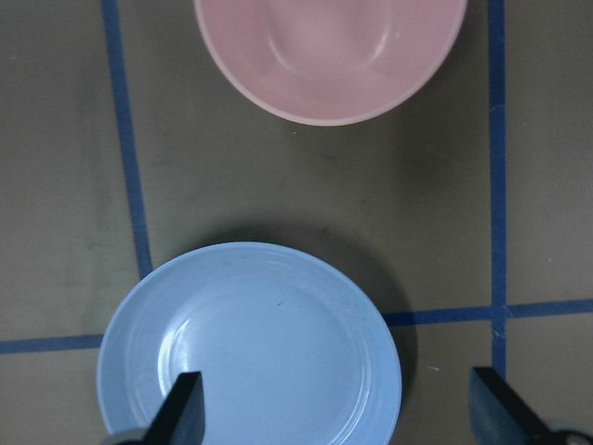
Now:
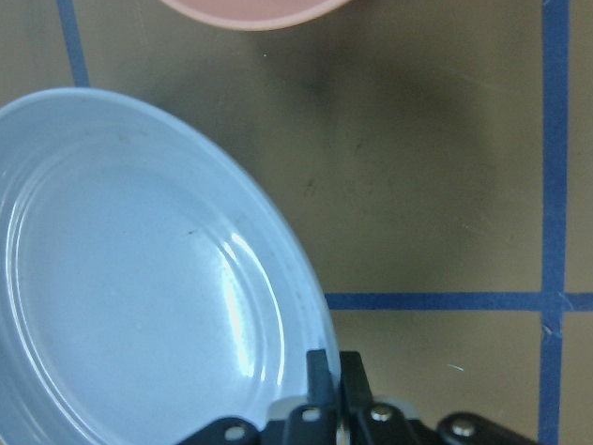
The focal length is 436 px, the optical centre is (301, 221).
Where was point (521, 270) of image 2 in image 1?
[477, 291]
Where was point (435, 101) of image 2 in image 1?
[419, 171]
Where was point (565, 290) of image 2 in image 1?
[506, 303]
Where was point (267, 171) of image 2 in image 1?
[291, 220]
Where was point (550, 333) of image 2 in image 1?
[497, 335]
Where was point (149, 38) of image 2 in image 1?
[194, 112]
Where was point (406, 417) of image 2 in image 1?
on the gripper
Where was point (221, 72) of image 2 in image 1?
[256, 143]
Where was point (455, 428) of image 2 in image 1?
on the gripper
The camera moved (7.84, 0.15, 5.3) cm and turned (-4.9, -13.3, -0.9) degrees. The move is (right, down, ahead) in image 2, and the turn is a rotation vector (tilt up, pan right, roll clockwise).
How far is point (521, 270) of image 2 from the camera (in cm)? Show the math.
Match in image 1: (477, 291)
Lens distortion: small
Without the rotation = (477, 291) rotated by (4.9, 13.3, 0.9) degrees = (606, 264)
Parallax in x = 606 - 521 = 85 px
Pixels from centre = 606 - 301 = 305 px
Depth = (focal length * move right - pixels from centre * move ahead) / parallax = (436 * 7.84 - 305 * 5.3) / 85 = (3418.24 - 1616.5) / 85 = 1801.74 / 85 = 21.2 cm
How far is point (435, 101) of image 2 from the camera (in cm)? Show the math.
Match in image 1: (419, 171)
Lens distortion: small
Without the rotation = (419, 171) rotated by (4.9, 13.3, 0.9) degrees = (541, 129)
Parallax in x = 541 - 435 = 106 px
Pixels from centre = 541 - 301 = 240 px
Depth = (focal length * move right - pixels from centre * move ahead) / parallax = (436 * 7.84 - 240 * 5.3) / 106 = (3418.24 - 1272) / 106 = 2146.24 / 106 = 20.2 cm
